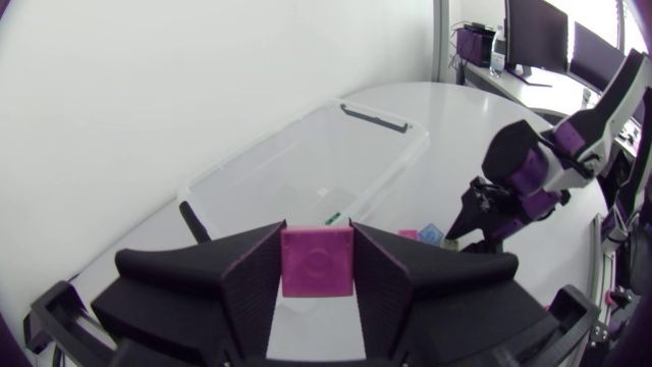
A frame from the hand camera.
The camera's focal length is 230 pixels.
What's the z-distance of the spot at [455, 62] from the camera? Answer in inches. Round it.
45 in

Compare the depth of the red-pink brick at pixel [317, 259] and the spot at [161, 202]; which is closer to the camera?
the red-pink brick at pixel [317, 259]

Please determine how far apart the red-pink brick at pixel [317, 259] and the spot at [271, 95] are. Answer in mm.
582 mm

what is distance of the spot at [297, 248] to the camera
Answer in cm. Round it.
9 cm

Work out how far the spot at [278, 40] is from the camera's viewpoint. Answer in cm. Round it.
55 cm

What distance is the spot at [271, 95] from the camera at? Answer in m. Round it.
0.61 m

